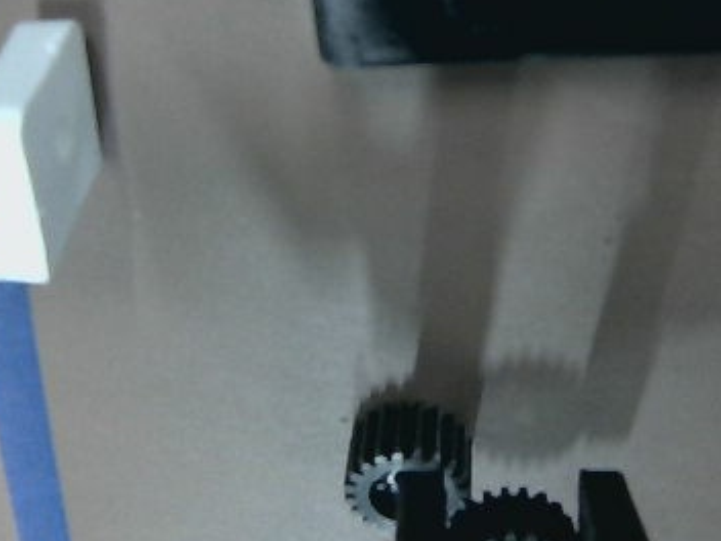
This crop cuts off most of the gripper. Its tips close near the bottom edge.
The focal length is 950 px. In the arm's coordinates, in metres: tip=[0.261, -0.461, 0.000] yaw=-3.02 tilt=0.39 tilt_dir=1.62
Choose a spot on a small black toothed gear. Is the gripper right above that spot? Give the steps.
Small black toothed gear: at (398, 439)
Spot straight below the gripper: (511, 528)
Offset right in the picture: about -0.019 m
Offset up in the picture: about 0.016 m
Picture right, in the arm's axes = (cos(yaw), sin(yaw)) = (cos(-3.02), sin(-3.02)) = (-0.993, -0.121)
Picture up, in the arm's axes = (-sin(yaw), cos(yaw)) = (0.121, -0.993)
Move = offset right * picture right + offset up * picture up = -0.019 * (-0.993, -0.121) + 0.016 * (0.121, -0.993) = (0.021, -0.014) m
Goal = tip + move = (0.261, -0.461) + (0.021, -0.014) = (0.282, -0.475) m
Length of the move = sqrt(0.021^2 + (-0.014)^2) = 0.025 m
Lined up (within 0.02 m)? 0.025 >= 0.02, so no
